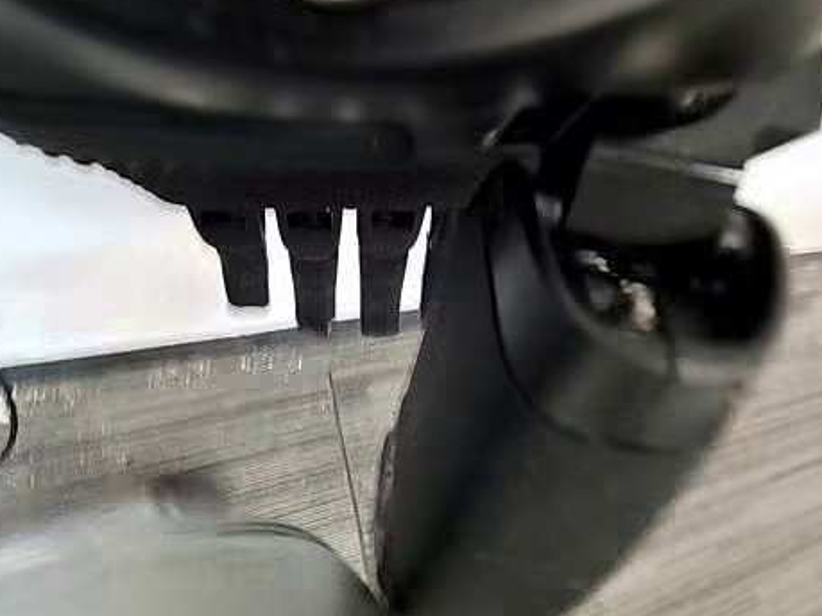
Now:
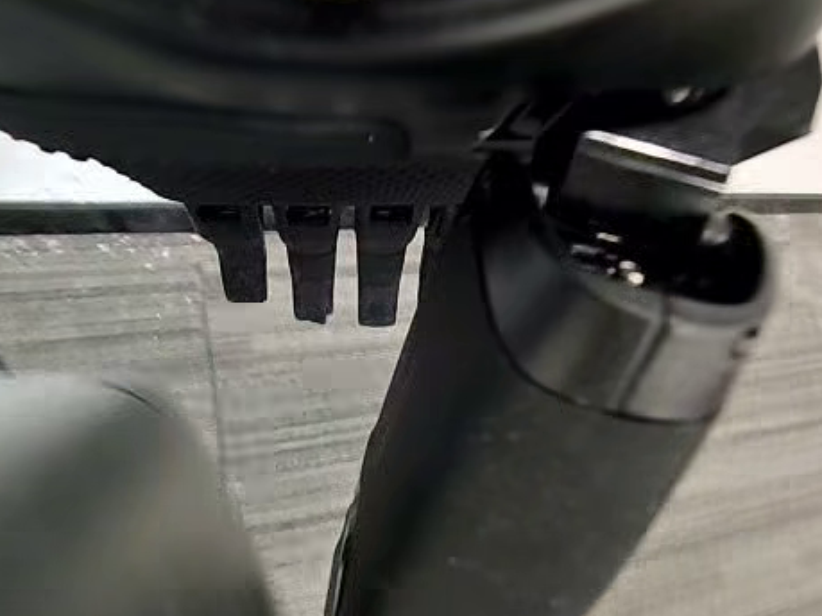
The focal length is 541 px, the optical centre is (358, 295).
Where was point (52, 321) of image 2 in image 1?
[207, 445]
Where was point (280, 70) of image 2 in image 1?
on the gripper
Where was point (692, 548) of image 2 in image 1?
[737, 581]
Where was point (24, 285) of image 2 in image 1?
[176, 411]
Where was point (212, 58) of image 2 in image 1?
on the gripper
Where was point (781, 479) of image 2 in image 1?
[805, 510]
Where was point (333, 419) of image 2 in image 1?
hidden
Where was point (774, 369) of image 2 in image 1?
[803, 413]
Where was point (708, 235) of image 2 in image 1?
on the gripper
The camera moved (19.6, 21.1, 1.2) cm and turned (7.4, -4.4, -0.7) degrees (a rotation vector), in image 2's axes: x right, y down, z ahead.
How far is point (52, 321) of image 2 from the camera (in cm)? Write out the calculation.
Match in image 1: (207, 445)
Lens distortion: small
Corrected for the turn = (207, 445) rotated by (-7.4, 4.4, 0.7) degrees = (243, 518)
Parallax in y = 518 − 321 = 197 px
Pixels from centre = 518 − 295 = 223 px
Depth = (focal length × move down − pixels from centre × move ahead) / parallax = (541 × 21.1 − 223 × 1.2) / 197 = (11415.1 − 267.6) / 197 = 11147.5 / 197 = 56.6 cm
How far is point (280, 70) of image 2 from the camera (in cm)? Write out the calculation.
Match in image 1: it moves with the camera, so can't triangulate
Depth by eye ≈ 5.3 cm
